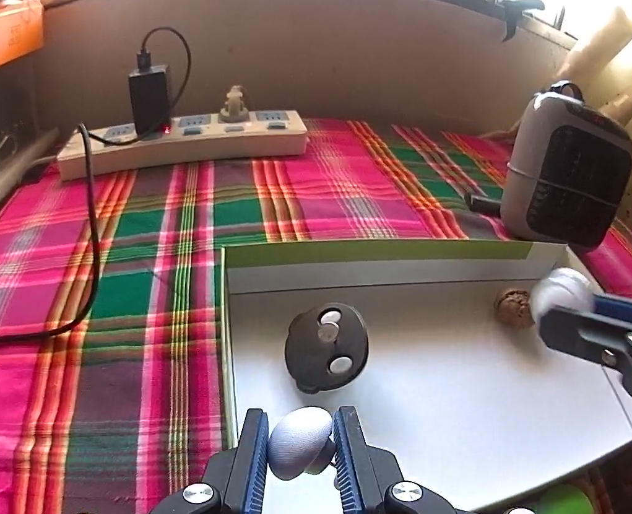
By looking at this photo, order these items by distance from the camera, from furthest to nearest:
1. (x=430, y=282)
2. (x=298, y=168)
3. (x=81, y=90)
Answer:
(x=81, y=90), (x=298, y=168), (x=430, y=282)

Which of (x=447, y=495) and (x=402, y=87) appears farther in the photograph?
(x=402, y=87)

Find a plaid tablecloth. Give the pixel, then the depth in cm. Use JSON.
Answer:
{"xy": [64, 372], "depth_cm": 16.0}

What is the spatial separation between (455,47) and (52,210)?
540 mm

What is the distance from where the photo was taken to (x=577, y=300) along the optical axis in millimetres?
127

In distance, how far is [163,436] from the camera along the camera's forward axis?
0.143 m

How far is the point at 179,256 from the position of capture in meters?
0.237

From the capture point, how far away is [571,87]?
26.6cm

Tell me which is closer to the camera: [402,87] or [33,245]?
[33,245]

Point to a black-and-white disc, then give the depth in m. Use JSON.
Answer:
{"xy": [327, 348], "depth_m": 0.165}

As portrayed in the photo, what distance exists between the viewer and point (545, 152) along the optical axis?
24.8cm

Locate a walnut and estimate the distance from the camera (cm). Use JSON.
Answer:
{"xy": [511, 307], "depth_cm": 20.3}

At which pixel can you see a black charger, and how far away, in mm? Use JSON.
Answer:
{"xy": [149, 93], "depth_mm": 316}

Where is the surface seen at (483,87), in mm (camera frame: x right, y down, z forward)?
(254, -270, 509)

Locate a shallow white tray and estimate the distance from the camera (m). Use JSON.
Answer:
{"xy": [454, 415], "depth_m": 0.164}

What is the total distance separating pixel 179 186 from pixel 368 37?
0.342 m

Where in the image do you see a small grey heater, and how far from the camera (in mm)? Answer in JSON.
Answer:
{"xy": [569, 168], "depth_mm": 248}

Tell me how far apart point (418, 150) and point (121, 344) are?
0.377m

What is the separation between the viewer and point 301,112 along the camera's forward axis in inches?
20.28

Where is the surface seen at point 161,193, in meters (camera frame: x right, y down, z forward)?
(-0.128, -0.057, 0.302)

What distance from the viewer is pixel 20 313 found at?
7.23 inches

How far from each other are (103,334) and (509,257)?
253mm

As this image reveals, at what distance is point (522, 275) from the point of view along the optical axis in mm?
246
